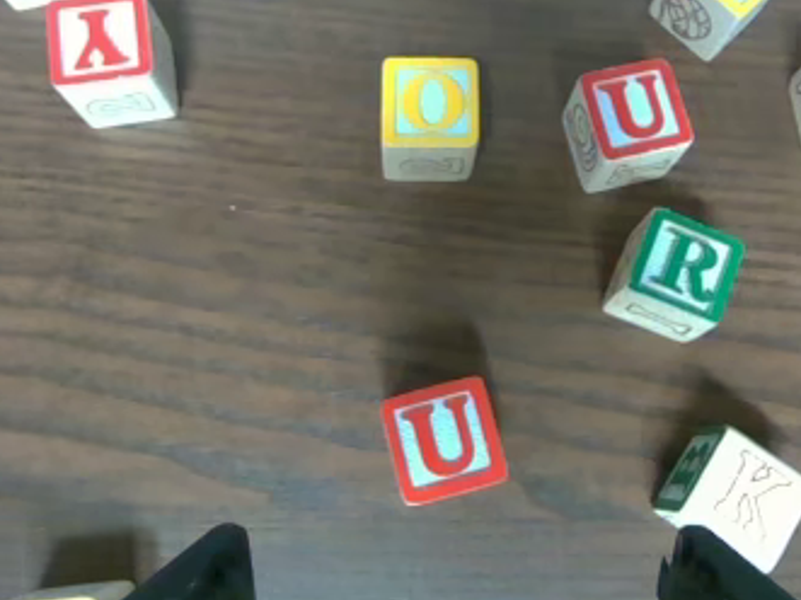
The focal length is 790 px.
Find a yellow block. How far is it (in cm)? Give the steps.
Pixel: (429, 83)
Edges: (383, 102), (477, 102)
Apparent span = 477 - 383 = 94 px
True span ~ 2.9 cm
Distance = focal length * true span / apparent span = 790 * 2.9 / 94 = 24.4 cm
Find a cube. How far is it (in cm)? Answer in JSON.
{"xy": [734, 489], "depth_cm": 21.9}
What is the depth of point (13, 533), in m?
0.23
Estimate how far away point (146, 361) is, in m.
0.25
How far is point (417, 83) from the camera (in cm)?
23.9
